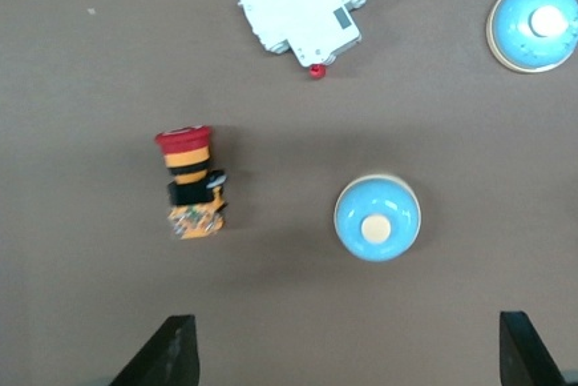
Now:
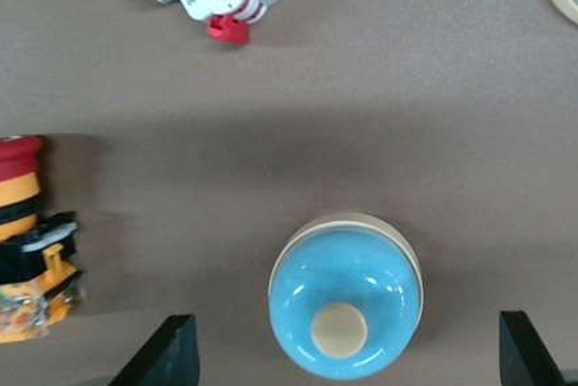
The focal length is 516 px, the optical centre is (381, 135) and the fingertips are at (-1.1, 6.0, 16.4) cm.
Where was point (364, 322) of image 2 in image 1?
[389, 226]
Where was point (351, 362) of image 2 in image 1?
[381, 248]
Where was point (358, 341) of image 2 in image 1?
[386, 234]
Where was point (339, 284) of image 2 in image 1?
[376, 207]
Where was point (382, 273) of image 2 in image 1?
[398, 202]
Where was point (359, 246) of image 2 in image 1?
[386, 188]
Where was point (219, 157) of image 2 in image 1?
[308, 141]
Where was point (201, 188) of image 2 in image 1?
[296, 157]
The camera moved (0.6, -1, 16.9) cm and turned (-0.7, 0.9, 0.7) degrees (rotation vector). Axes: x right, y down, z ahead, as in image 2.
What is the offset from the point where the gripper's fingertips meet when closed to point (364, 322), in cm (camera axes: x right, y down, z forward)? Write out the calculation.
In image 1: (389, 226)
Lens distortion: small
Corrected for the turn = (389, 226) rotated by (0.7, -0.9, -0.7) degrees = (382, 219)
Parallax in y = 219 - 322 = -103 px
Pixels from centre = 219 - 135 = 84 px
Depth = (focal length * move down - pixels from centre * move ahead) / parallax = (516 * (-1) - 84 * 16.9) / (-103) = (-516 - 1419.6) / (-103) = -1935.6 / (-103) = 18.8 cm
Right of the camera = (x - centre x) * depth / focal length = (364 - 381) * 18.8 / 516 = -0.6 cm
Down from the camera = (y - centre y) * depth / focal length = (322 - 135) * 18.8 / 516 = 6.8 cm
Offset = (right, down, depth) - fingertips = (-0.6, 6.8, 18.8) - (-1.1, 6.0, 16.4) = (0.5, 0.8, 2.4) cm
Is that point where the fingertips would close? no
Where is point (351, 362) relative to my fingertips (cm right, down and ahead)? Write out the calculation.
In image 1: (381, 248)
Lens distortion: small
Corrected for the turn = (381, 248) rotated by (0.7, -0.9, -0.7) degrees = (374, 241)
Parallax in y = 241 - 362 = -121 px
Pixels from centre = 241 - 135 = 106 px
Depth = (focal length * move down - pixels from centre * move ahead) / parallax = (516 * (-1) - 106 * 16.9) / (-121) = (-516 - 1791.4) / (-121) = -2307.4 / (-121) = 19.1 cm
Right of the camera = (x - centre x) * depth / focal length = (351 - 381) * 19.1 / 516 = -1.1 cm
Down from the camera = (y - centre y) * depth / focal length = (362 - 135) * 19.1 / 516 = 8.4 cm
Offset = (right, down, depth) - fingertips = (-1.1, 8.4, 19.1) - (-1.1, 6.0, 16.4) = (0.0, 2.4, 2.7) cm
Is that point where the fingertips would close? no
